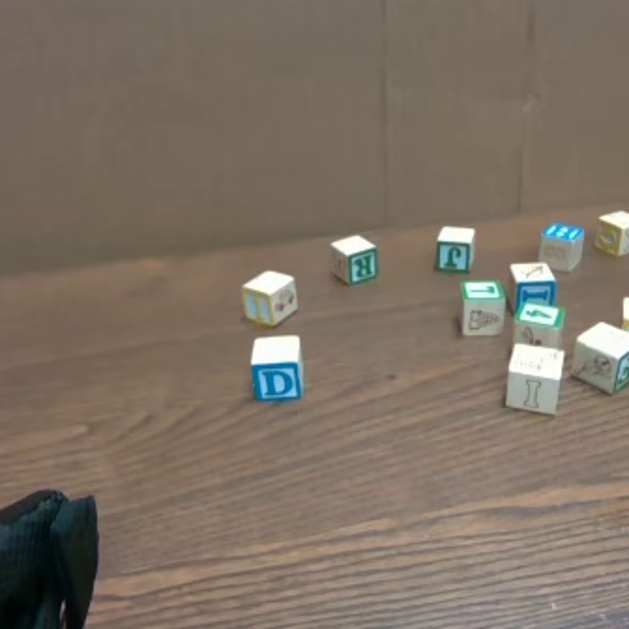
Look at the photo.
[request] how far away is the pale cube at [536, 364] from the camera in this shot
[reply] 0.369 meters
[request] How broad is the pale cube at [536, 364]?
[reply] 0.030 meters
